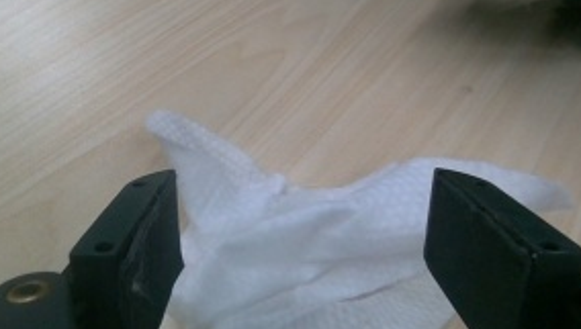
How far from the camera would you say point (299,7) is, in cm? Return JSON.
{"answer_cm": 25.7}
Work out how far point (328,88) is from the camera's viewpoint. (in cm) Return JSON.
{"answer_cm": 21.9}
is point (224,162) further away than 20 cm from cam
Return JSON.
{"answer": false}
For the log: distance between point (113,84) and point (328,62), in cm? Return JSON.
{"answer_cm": 10.7}
